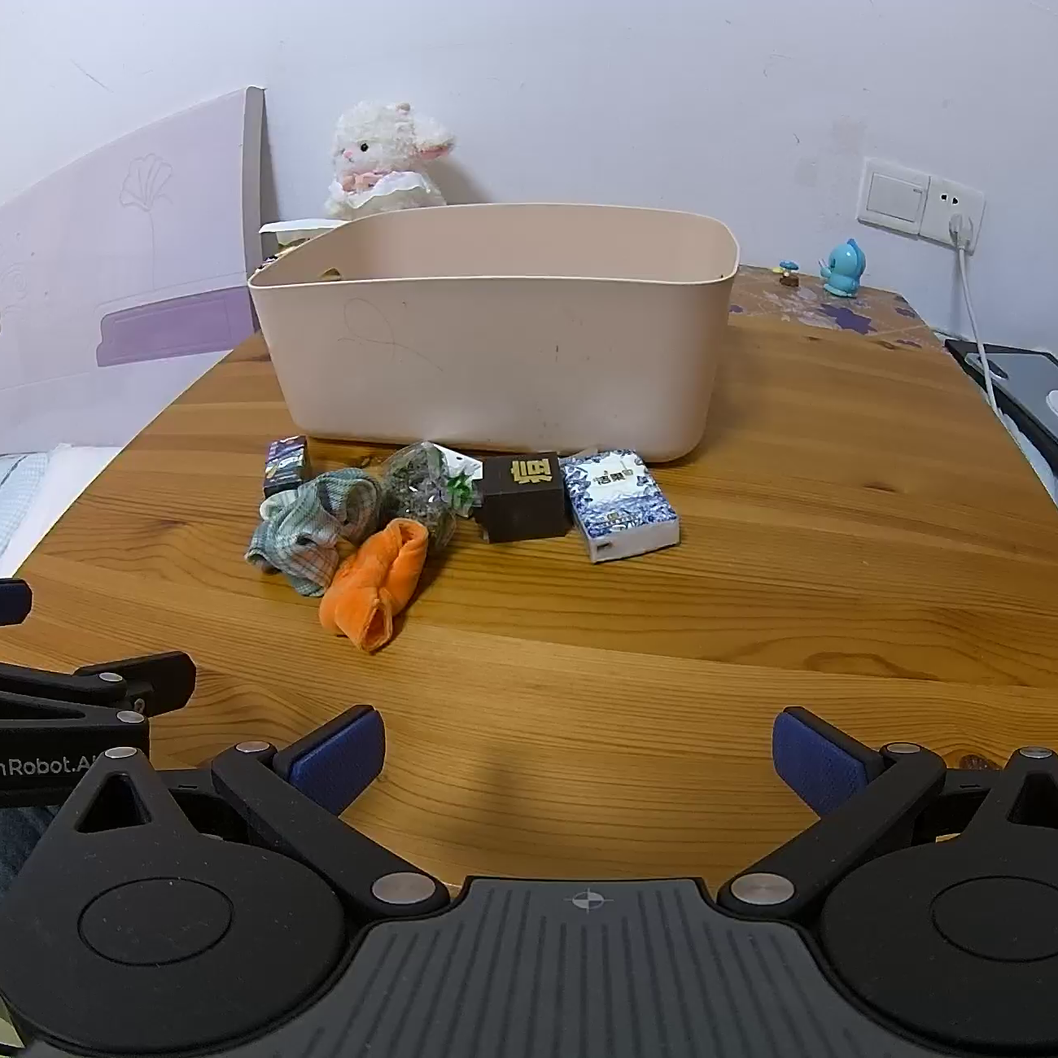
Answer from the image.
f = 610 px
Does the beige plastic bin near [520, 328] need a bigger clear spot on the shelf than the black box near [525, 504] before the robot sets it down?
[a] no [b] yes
[b] yes
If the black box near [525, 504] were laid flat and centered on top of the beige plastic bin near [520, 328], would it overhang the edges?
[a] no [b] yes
[a] no
